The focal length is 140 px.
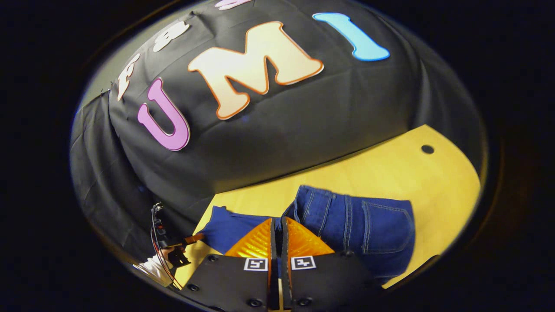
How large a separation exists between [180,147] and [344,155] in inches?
24.03

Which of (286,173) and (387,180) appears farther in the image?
(286,173)

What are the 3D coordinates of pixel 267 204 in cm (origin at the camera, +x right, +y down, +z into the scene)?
(-3.5, 16.6, 43.7)

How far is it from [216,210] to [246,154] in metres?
0.294

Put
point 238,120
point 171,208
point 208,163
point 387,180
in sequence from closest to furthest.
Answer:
point 387,180 → point 238,120 → point 208,163 → point 171,208

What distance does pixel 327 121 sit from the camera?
0.372 m

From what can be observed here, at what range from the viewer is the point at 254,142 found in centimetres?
43.5

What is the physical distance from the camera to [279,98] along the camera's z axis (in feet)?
1.145

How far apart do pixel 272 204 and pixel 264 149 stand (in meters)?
0.204

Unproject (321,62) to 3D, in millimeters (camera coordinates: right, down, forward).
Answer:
(115, -295, 269)

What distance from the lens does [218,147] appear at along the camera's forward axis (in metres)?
0.452

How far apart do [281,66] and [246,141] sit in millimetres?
278

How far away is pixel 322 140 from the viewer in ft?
1.341

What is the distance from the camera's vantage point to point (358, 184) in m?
0.336

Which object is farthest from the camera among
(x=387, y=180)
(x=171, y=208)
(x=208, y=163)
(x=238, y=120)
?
(x=171, y=208)

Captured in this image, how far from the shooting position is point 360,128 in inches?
14.56

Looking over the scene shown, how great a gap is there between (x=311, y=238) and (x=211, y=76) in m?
0.457

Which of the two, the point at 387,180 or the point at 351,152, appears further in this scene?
the point at 351,152

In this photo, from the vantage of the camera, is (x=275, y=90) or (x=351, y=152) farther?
(x=351, y=152)

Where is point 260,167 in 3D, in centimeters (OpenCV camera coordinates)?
(-6.2, 2.9, 49.1)

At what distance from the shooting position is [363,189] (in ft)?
1.028

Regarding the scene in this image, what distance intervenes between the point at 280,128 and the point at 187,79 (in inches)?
14.19

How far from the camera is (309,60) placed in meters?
0.269
